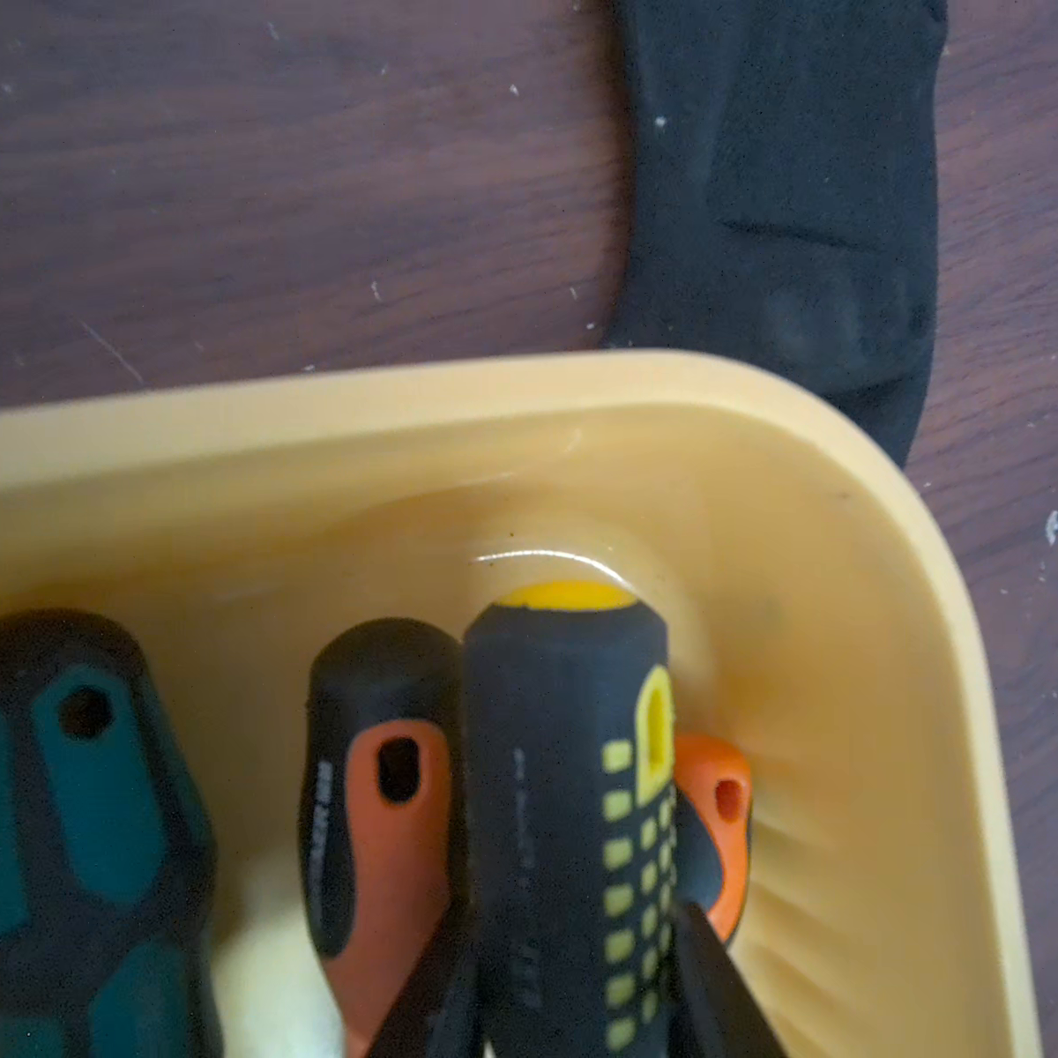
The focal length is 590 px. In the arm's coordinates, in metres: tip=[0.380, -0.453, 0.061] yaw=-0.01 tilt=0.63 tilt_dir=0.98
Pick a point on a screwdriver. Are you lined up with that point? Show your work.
Screwdriver: at (70, 846)
Spot straight below the gripper: (570, 908)
Error right in the image ≈ -0.067 m
Error up in the image ≈ 0.017 m
Image right, in the arm's axes = (cos(yaw), sin(yaw)) = (cos(-0.01), sin(-0.01)) = (1.000, -0.010)
Image up, in the arm's axes = (-sin(yaw), cos(yaw)) = (0.010, 1.000)
Move = error right · image right + error up · image up = -0.067 · (1.000, -0.010) + 0.017 · (0.010, 1.000) = (-0.067, 0.018) m
Goal = tip + move = (0.380, -0.453) + (-0.067, 0.018) = (0.313, -0.435) m
Distance to move = √((-0.067)² + 0.018²) = 0.069 m
Lined up (within 0.02 m)? 0.069 ≥ 0.02, so no
